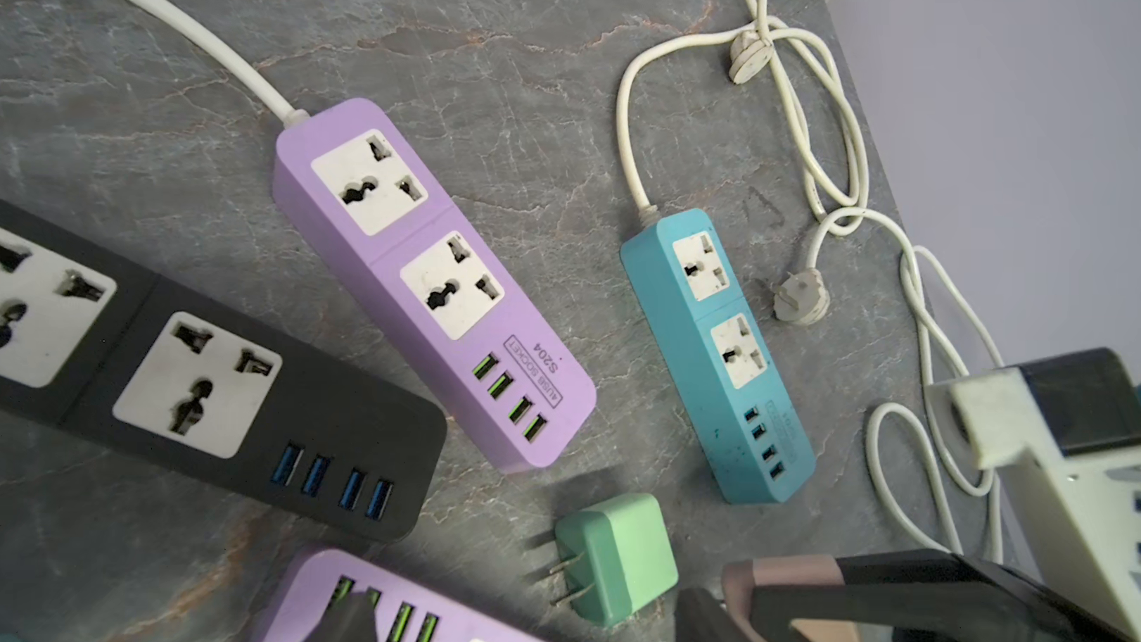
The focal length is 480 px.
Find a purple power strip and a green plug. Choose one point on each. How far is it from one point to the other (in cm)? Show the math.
Purple power strip: pixel (369, 253), depth ~ 18.1 cm
Green plug: pixel (617, 563), depth ~ 20.3 cm
Difference in the image plane ~ 15.6 cm
Depth difference = 20.3 - 18.1 = 2.2 cm
Total distance = sqrt(difference in the image plane**2 + depth difference**2) = sqrt(15.6**2 + 2.2**2) = 15.8 cm
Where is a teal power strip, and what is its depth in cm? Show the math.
Position in the image: (744, 419)
Edge pixels: (674, 381), (763, 342)
Size in pixels = sqrt((763 - 674)**2 + (381 - 342)**2) = 97 px
True size ~ 5.5 cm
Distance = focal length * true size / size in pixels = 480 * 5.5 / 97 = 27.2 cm
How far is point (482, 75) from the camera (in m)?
0.269
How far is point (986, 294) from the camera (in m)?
0.488
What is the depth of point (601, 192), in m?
0.289
